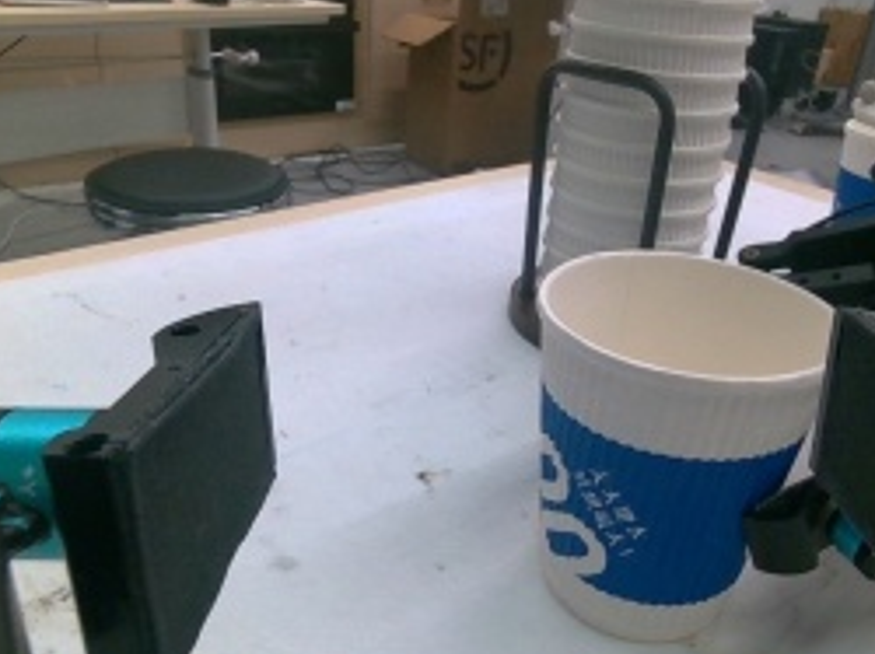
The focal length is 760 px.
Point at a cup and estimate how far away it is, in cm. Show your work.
Location: (684, 337)
Endpoints: (686, 257), (686, 634)
Size in the image = 634 - 257 = 377 px
True size ≈ 10.9 cm
Depth = focal length * true size / size in the image = 760 * 10.9 / 377 = 22.0 cm
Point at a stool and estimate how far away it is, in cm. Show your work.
Location: (180, 187)
Endpoints: (89, 199), (280, 172)
Size in the image = sqrt((280 - 89)^2 + (199 - 172)^2) = 193 px
True size ≈ 29.5 cm
Depth = focal length * true size / size in the image = 760 * 29.5 / 193 = 116.2 cm
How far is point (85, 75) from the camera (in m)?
2.004
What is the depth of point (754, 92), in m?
0.341
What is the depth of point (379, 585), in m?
0.227
